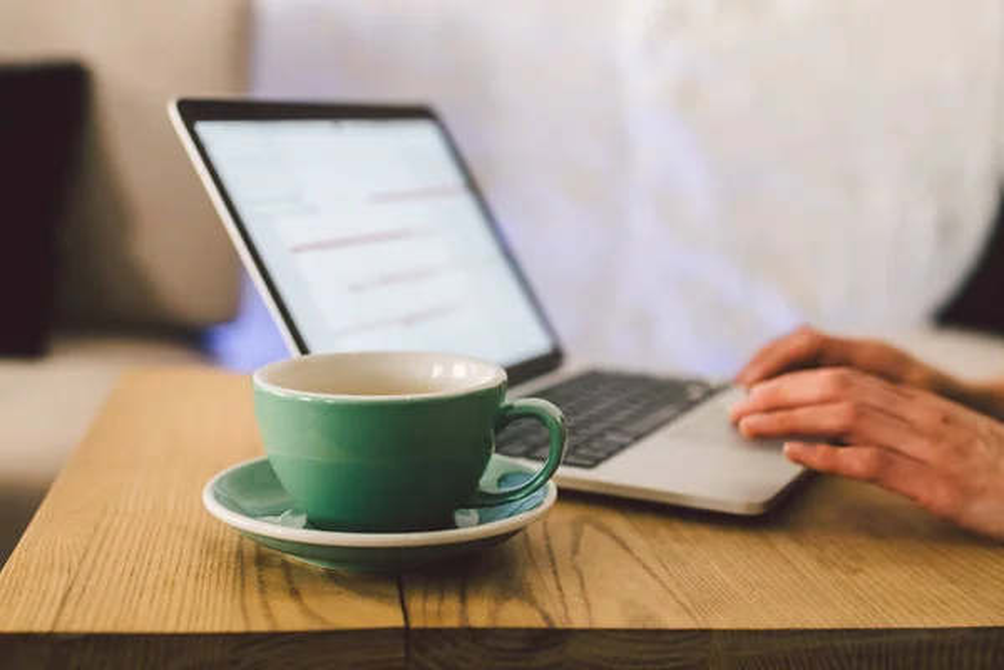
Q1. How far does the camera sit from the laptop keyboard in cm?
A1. I'd estimate 94.1 centimeters.

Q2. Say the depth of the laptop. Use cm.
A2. Its depth is about 105.3 centimeters.

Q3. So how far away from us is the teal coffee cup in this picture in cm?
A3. 69.0 centimeters.

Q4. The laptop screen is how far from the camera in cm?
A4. About 100.1 centimeters.

